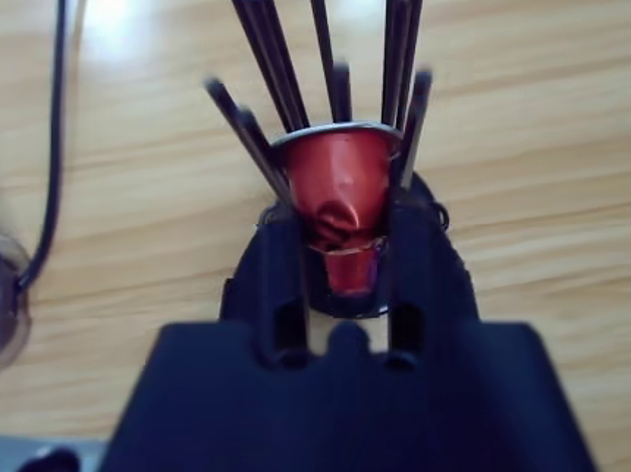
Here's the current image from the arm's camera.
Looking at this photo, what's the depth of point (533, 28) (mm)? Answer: 296 millimeters
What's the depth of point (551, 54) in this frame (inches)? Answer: 11.4 inches
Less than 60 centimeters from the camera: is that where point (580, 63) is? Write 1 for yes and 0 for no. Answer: 1
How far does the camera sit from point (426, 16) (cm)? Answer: 30.7 centimeters
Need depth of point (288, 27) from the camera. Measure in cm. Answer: 31.8 centimeters
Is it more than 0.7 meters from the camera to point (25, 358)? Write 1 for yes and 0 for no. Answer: 0
